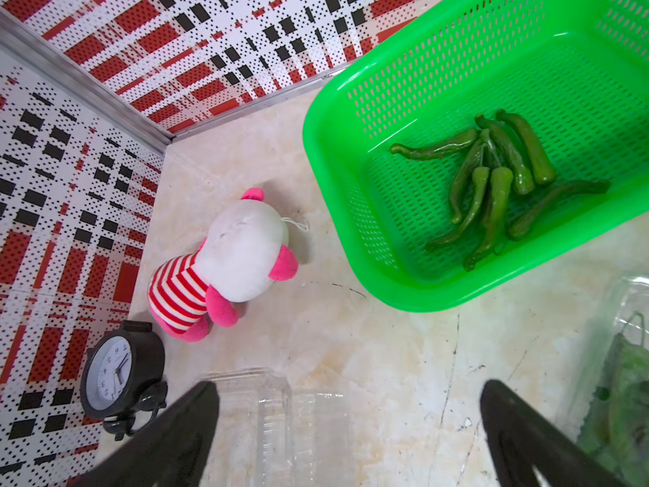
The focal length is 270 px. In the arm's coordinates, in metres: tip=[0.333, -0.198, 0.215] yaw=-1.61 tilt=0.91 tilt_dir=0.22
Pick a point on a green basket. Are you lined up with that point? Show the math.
Green basket: pixel (333, 177)
Where the gripper would land if it went straight down: (413, 374)
Offset right in the picture ≈ -0.052 m
Offset up in the picture ≈ 0.174 m
Picture right, in the arm's axes = (cos(yaw), sin(yaw)) = (cos(-1.61), sin(-1.61)) = (-0.039, -0.999)
Picture up, in the arm's axes = (-sin(yaw), cos(yaw)) = (0.999, -0.039)
Move = offset right × picture right + offset up × picture up = -0.052 × (-0.039, -0.999) + 0.174 × (0.999, -0.039) = (0.176, 0.045) m
Target = tip + move = (0.333, -0.198) + (0.176, 0.045) = (0.509, -0.153) m
Length of the move = √(0.176² + 0.045²) = 0.182 m
Lined up (within 0.02 m)? 0.182 ≥ 0.02, so no
